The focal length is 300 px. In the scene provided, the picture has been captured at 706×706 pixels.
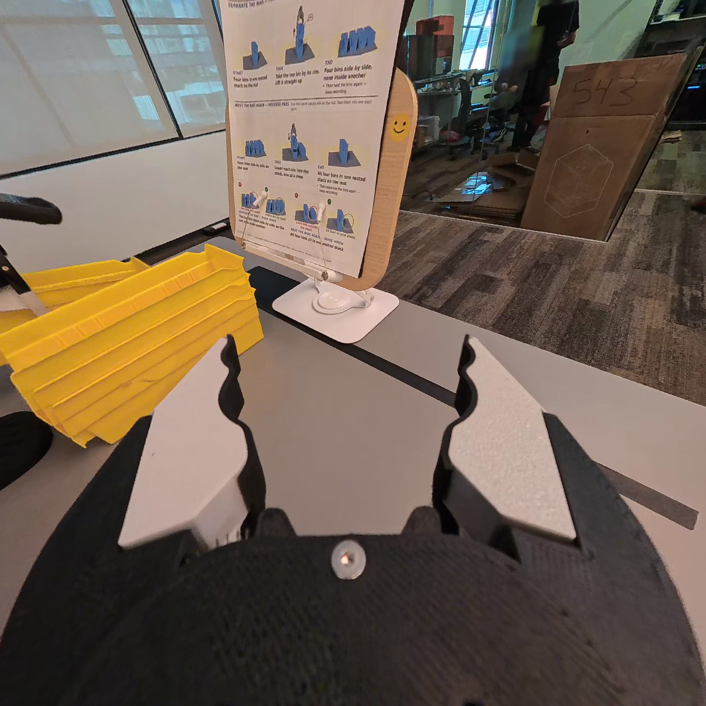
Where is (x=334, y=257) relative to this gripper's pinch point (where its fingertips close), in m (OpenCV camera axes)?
(-0.024, -0.117, 0.252)

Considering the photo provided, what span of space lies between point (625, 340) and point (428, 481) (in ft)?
5.375

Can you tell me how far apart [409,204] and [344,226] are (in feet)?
10.127

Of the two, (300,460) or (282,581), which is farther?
(300,460)

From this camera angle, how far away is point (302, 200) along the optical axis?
41.5 centimetres

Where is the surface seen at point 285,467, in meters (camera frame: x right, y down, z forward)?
(-0.082, 0.140, 0.361)

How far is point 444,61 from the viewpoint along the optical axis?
13.197 ft

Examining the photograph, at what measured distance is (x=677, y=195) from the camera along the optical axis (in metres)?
2.577

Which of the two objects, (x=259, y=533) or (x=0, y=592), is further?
(x=0, y=592)

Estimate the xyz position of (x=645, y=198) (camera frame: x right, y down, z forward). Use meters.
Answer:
(2.571, -1.362, 2.603)

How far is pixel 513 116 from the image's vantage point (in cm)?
377.0

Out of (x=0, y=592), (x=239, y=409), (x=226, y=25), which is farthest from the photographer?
(x=226, y=25)

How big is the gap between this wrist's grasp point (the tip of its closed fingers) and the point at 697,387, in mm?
1744

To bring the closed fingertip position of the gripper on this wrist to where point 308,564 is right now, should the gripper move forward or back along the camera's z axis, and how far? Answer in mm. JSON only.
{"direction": "back", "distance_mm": 104}

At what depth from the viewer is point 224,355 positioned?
11.2 cm

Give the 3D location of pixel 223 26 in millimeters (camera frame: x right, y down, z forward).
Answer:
(-175, -441, 400)

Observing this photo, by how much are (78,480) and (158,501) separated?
45.2 cm

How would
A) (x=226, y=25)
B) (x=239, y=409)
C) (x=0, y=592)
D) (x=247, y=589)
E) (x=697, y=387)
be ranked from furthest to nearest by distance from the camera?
(x=697, y=387) > (x=226, y=25) > (x=0, y=592) > (x=239, y=409) > (x=247, y=589)

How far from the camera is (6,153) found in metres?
1.929

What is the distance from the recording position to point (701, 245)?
197.0cm

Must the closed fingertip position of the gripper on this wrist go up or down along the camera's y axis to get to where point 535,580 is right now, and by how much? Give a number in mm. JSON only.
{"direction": "down", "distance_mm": 50}

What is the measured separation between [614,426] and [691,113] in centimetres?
620.7

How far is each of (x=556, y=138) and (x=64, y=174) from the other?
3.414 meters

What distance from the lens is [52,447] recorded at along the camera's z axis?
1.353 ft

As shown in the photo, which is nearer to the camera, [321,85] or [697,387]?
[321,85]

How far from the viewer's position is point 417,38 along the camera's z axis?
3.484 metres

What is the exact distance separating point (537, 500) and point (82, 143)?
130.57 inches
